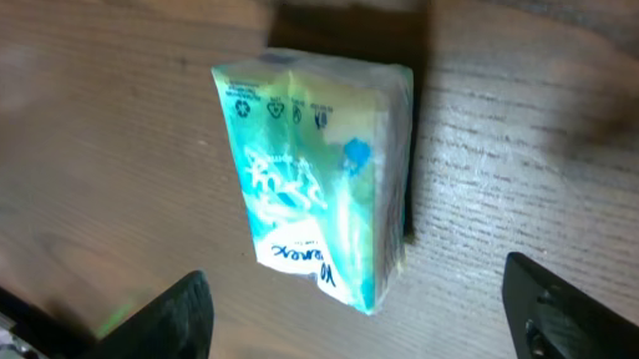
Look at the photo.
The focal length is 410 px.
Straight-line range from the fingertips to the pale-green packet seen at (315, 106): 4 centimeters.
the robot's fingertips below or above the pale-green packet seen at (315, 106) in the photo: Below.
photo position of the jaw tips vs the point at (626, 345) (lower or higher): Higher.
